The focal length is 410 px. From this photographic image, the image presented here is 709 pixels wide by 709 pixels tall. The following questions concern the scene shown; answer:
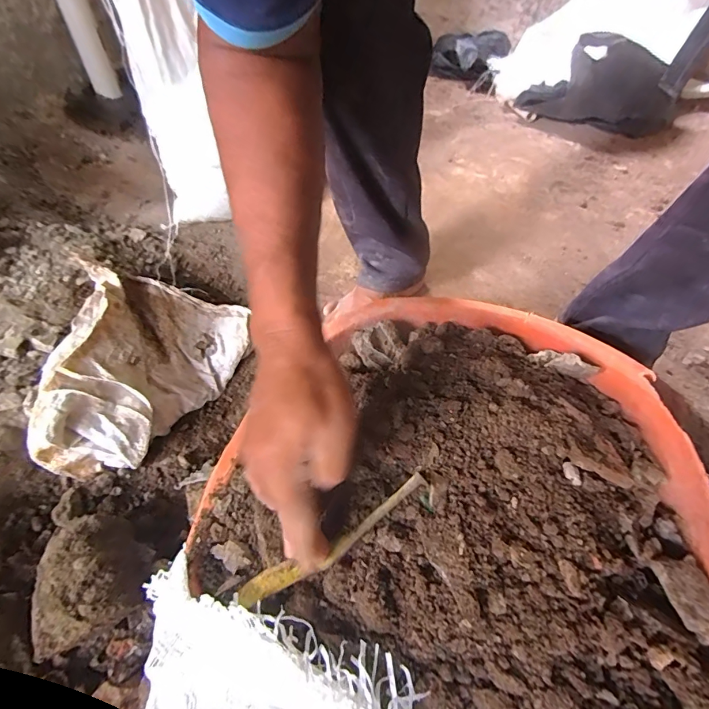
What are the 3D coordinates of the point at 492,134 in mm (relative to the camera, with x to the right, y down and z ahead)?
(348, -554, 1031)

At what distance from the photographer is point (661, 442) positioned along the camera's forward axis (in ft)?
1.218

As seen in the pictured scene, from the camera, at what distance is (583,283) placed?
72.2cm

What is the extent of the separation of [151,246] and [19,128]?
55.0 centimetres

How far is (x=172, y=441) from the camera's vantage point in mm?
510

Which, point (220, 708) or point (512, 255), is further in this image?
point (512, 255)

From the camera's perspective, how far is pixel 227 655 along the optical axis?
274 mm

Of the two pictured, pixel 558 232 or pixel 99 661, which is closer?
pixel 99 661

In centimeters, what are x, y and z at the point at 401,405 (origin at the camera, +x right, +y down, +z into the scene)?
(4.1, 4.4, 35.5)

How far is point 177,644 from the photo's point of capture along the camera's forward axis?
28.1cm

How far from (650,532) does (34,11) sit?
136.7cm

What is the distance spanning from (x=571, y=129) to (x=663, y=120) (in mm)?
215

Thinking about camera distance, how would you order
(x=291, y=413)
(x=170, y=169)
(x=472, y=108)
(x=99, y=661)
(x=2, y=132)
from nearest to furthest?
(x=291, y=413), (x=99, y=661), (x=170, y=169), (x=2, y=132), (x=472, y=108)

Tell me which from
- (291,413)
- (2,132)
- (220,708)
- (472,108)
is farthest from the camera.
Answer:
(472,108)

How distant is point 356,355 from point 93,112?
101.8cm

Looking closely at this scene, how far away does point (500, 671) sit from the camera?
24.8 centimetres

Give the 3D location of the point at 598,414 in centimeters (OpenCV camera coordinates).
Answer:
(22.8, 5.6, 38.2)

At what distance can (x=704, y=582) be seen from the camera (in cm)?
29.6

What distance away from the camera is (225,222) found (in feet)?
2.599

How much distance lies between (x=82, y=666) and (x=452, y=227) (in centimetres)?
82.0

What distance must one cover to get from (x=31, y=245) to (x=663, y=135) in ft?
4.465

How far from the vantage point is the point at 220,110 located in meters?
0.292

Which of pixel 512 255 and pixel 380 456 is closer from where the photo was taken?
pixel 380 456
